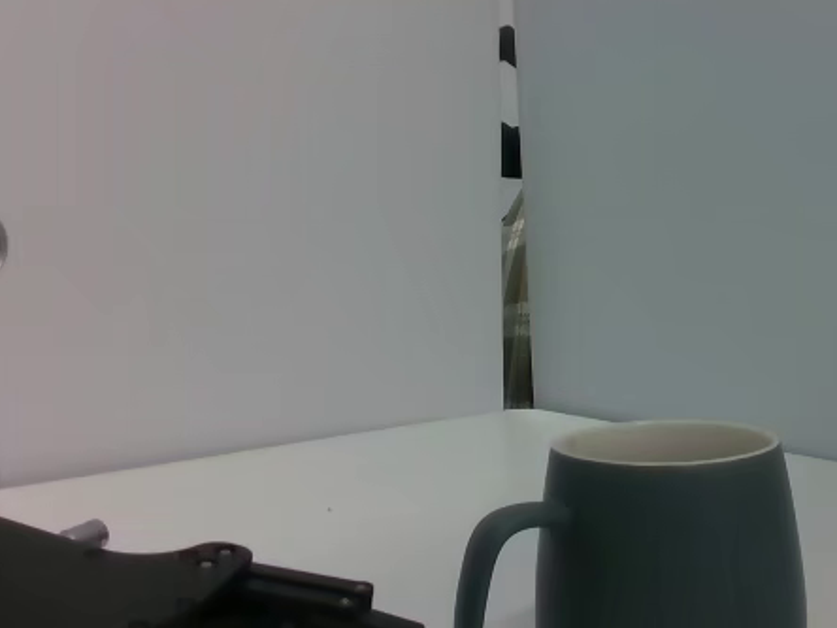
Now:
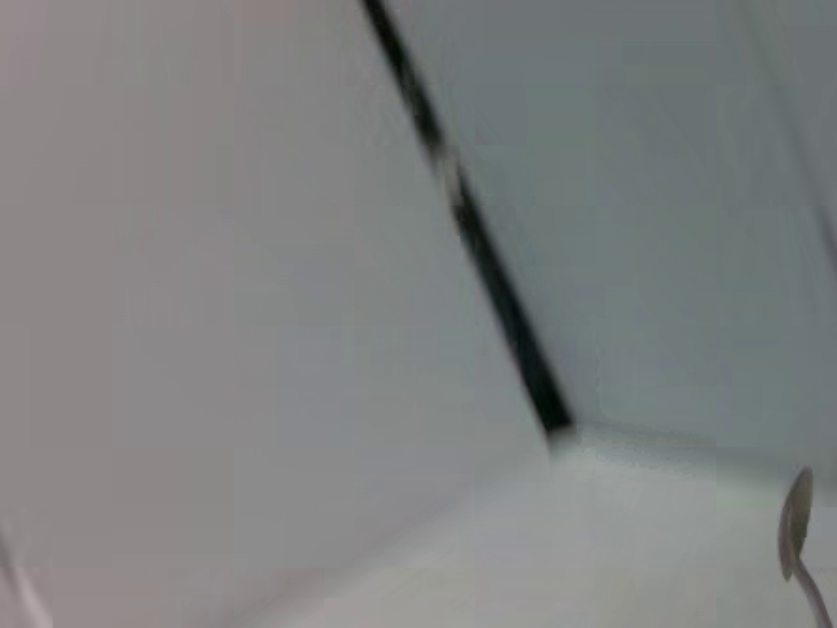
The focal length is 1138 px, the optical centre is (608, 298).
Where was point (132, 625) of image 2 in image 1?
[78, 381]
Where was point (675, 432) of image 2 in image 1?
[656, 390]
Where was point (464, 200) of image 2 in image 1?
[516, 139]
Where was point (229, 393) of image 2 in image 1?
[255, 204]
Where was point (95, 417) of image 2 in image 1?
[131, 165]
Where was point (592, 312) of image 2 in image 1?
[612, 259]
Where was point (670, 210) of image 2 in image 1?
[742, 150]
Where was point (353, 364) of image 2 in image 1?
[370, 236]
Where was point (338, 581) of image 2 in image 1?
[279, 434]
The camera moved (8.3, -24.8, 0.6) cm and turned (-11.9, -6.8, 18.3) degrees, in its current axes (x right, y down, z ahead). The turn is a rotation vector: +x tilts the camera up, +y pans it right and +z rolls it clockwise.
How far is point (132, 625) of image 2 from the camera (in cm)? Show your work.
Same point in image 1: (78, 381)
Lens distortion: small
Without the rotation = (78, 381) rotated by (11.9, 6.8, -18.3) degrees = (249, 283)
Shift in y = 283 - 625 = -342 px
Pixels from centre = 283 - 298 = -15 px
Depth = (focal length · move down - pixels from centre · move ahead) / shift = (1138 · (-24.8) - (-15) · 0.6) / (-342) = (-28222.4 - (-9)) / (-342) = -28213.4 / (-342) = 82.5 cm
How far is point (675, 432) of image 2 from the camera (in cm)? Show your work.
Same point in image 1: (656, 390)
Lens distortion: small
Without the rotation = (656, 390) rotated by (11.9, 6.8, -18.3) degrees = (781, 114)
Shift in y = 114 - 432 = -318 px
Pixels from centre = 114 - 298 = -184 px
Depth = (focal length · move down - pixels from centre · move ahead) / shift = (1138 · (-24.8) - (-184) · 0.6) / (-318) = (-28222.4 - (-110.4)) / (-318) = -28112 / (-318) = 88.4 cm
